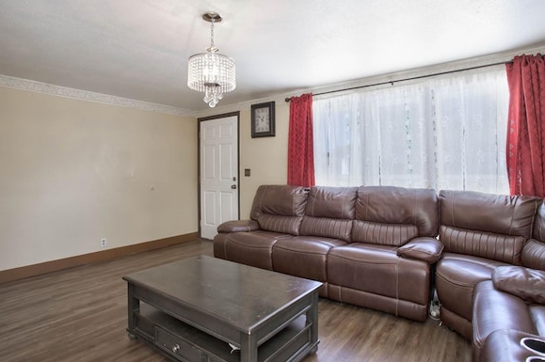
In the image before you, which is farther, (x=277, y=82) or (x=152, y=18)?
(x=277, y=82)

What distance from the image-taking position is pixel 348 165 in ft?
11.6

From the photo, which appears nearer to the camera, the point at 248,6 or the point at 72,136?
the point at 248,6

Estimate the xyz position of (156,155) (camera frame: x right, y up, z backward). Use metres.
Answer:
(-1.88, 0.41, -4.75)

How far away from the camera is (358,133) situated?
3461mm

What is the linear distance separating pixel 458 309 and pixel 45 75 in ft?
15.1

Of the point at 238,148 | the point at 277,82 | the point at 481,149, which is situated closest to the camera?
the point at 481,149

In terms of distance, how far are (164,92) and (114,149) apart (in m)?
1.12

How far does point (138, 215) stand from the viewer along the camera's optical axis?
4.52 metres

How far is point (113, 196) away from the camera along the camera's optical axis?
13.9 feet

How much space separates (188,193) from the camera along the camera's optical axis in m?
5.22

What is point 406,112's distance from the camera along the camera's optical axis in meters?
3.12

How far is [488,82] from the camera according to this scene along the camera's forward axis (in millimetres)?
2684

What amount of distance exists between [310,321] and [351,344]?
0.40 metres

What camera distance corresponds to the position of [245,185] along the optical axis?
4610mm

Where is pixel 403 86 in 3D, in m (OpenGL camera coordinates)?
(1.45, 1.04, -3.14)

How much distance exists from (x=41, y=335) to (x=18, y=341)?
13cm

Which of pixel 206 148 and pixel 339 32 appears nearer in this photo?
pixel 339 32

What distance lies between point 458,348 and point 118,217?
169 inches

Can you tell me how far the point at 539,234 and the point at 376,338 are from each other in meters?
1.51

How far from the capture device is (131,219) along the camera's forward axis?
14.6ft

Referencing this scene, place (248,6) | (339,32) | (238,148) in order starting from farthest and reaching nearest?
(238,148) > (339,32) > (248,6)

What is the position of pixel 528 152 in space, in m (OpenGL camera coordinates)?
(2.26, 0.25, -2.47)
